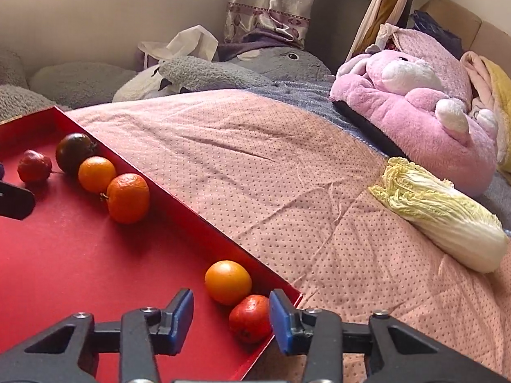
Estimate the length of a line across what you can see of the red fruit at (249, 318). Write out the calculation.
True span ≈ 3.1 cm
Edges: (247, 296), (252, 343)
Apparent span = √((252 − 247)² + (343 − 296)²) = 47 px
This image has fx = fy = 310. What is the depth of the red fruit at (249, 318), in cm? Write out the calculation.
Distance = focal length × true span ÷ apparent span = 310 × 3.1 ÷ 47 = 20.4 cm
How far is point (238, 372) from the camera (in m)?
0.178
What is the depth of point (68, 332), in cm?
7.7
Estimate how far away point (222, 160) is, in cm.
34.2
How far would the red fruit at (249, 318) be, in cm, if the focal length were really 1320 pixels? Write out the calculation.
Distance = focal length × true span ÷ apparent span = 1320 × 3.1 ÷ 47 = 87.1 cm
